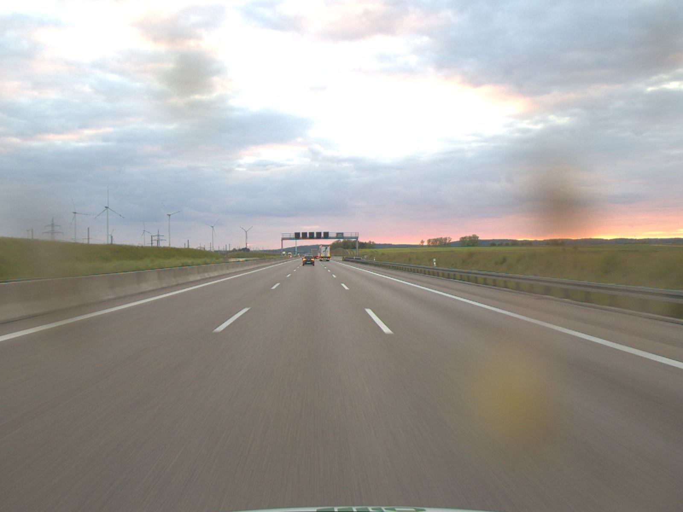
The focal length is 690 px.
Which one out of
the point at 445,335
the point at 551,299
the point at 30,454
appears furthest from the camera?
the point at 551,299

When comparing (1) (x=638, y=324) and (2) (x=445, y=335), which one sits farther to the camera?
(1) (x=638, y=324)

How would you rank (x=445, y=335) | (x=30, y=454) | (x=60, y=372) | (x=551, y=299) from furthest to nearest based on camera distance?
(x=551, y=299) → (x=445, y=335) → (x=60, y=372) → (x=30, y=454)

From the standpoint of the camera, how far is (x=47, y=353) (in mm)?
10513

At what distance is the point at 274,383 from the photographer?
814 centimetres

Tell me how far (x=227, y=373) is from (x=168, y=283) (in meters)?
23.4

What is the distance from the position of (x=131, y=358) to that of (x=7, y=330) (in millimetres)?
4831

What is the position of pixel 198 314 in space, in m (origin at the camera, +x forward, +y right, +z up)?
(17.33, -3.61, -1.41)

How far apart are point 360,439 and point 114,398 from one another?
2.94 m

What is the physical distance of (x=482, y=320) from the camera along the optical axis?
1660 centimetres

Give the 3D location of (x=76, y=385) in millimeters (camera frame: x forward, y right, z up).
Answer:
(7868, -3030, -1417)

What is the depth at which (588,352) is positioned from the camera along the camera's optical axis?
11.1 m

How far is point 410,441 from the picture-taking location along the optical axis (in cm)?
553

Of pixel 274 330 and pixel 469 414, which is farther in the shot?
pixel 274 330

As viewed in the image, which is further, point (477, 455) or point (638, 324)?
point (638, 324)

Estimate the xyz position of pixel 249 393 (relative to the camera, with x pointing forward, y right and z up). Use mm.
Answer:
(7605, -1011, -1450)

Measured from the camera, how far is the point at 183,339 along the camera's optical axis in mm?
12253

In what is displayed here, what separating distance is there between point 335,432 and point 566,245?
31698 millimetres

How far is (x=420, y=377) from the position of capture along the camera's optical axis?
8.58m

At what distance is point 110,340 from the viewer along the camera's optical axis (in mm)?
12074

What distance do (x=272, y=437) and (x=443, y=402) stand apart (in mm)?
2335

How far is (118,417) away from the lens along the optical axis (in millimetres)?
6394

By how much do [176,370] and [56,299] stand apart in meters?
10.4
